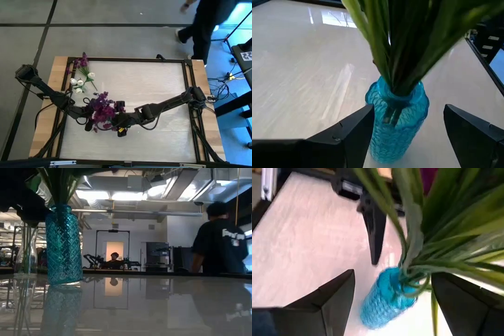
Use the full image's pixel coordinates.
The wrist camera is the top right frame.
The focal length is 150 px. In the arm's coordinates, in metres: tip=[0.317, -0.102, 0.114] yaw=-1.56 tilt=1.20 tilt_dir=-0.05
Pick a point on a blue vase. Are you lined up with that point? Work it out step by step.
Blue vase: at (395, 122)
Where the gripper would land, going straight down: (409, 111)
Gap right in the image ≈ -0.009 m
Gap up in the image ≈ -0.001 m
Image right, in the arm's axes = (cos(yaw), sin(yaw)) = (cos(-1.56), sin(-1.56)) = (0.011, -1.000)
Image up, in the arm's axes = (-sin(yaw), cos(yaw)) = (1.000, 0.011)
Move = gap right * image right + gap up * image up = -0.009 * (0.011, -1.000) + (-0.001) * (1.000, 0.011) = (-0.001, 0.009) m
Goal = tip + move = (0.317, -0.102) + (-0.001, 0.009) = (0.316, -0.093) m
Distance to move = sqrt((-0.001)^2 + 0.009^2) = 0.009 m
Lined up (within 0.02 m)? 0.009 < 0.02, so yes
